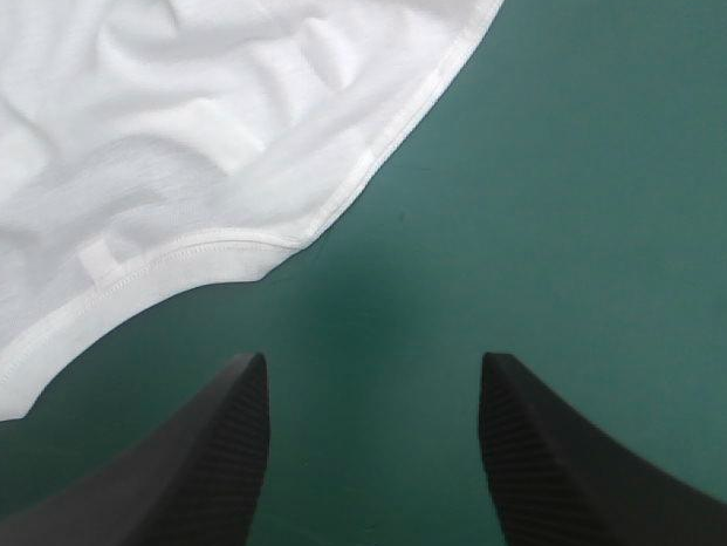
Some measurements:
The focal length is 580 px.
Out of the surface at x=234, y=461 and the surface at x=658, y=95, closest to the camera is the surface at x=234, y=461.
The camera sees the surface at x=86, y=357 at a depth of eleven inches.
Along the camera's viewing axis, the surface at x=19, y=56 is eleven inches out.
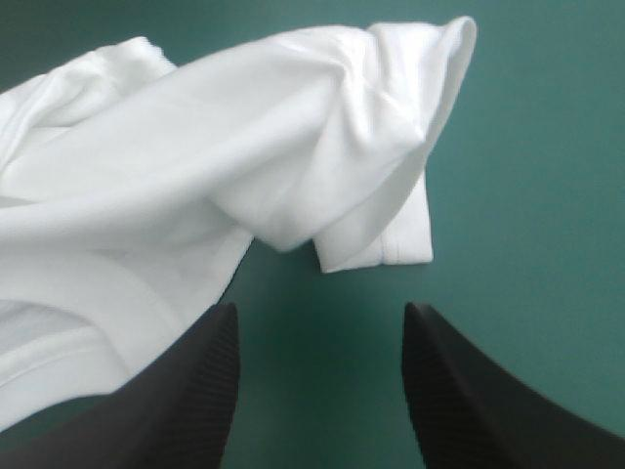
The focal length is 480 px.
Out of the surface at x=209, y=331 and the surface at x=595, y=209, closest to the camera is the surface at x=209, y=331.
The camera sees the surface at x=247, y=245 at a depth of eight inches.
Along the camera's viewing axis, the surface at x=448, y=110 is eight inches out.
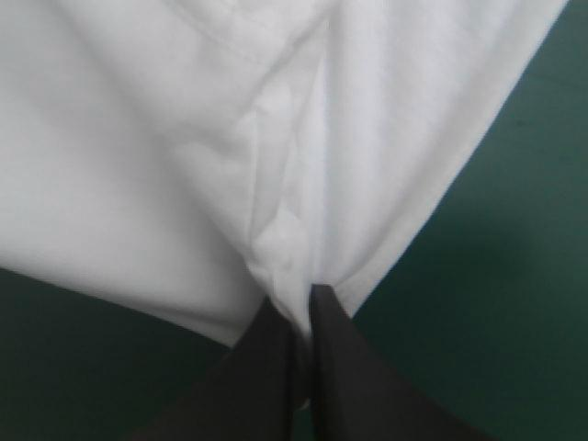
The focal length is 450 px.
Out of the surface at x=84, y=405 and the surface at x=101, y=176, closest to the camera is the surface at x=101, y=176.
The camera sees the surface at x=453, y=257 at a depth of five inches.
Along the camera's viewing axis, the surface at x=224, y=209 is five inches out.
